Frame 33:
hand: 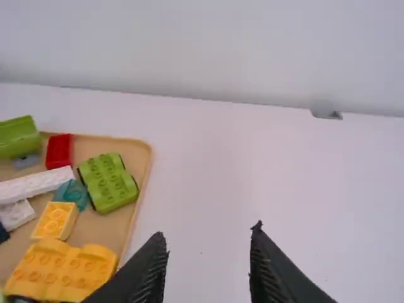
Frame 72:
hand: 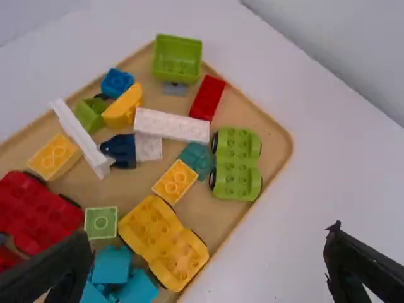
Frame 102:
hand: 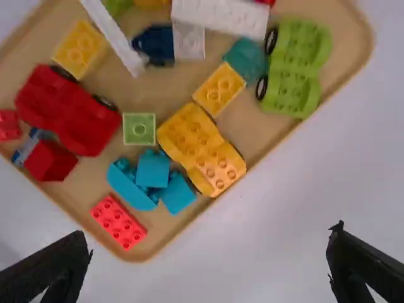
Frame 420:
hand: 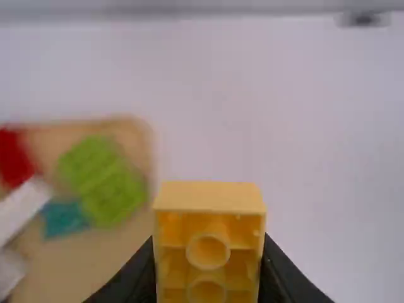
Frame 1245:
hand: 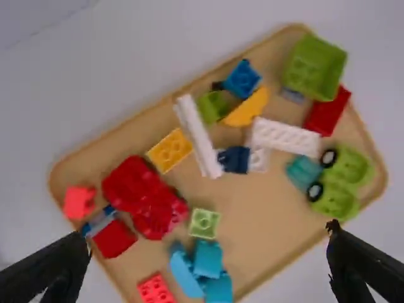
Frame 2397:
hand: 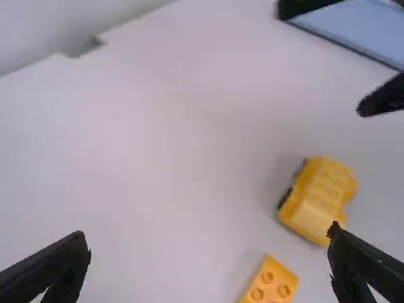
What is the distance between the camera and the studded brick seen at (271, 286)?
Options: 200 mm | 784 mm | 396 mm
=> 200 mm
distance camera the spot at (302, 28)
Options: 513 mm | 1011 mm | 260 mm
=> 513 mm
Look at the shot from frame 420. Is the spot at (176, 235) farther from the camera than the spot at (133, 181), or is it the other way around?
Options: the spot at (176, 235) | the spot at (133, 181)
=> the spot at (133, 181)
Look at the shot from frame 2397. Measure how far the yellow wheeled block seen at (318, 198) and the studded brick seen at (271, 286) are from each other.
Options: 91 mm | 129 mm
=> 91 mm
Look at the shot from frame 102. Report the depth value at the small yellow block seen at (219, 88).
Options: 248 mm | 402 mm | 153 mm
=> 248 mm
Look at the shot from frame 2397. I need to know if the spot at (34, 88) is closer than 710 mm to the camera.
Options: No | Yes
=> Yes
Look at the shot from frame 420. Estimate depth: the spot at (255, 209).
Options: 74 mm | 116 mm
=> 74 mm
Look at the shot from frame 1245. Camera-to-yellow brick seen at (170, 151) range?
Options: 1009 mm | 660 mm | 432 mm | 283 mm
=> 283 mm
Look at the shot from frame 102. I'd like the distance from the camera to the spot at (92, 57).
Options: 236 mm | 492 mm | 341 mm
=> 236 mm
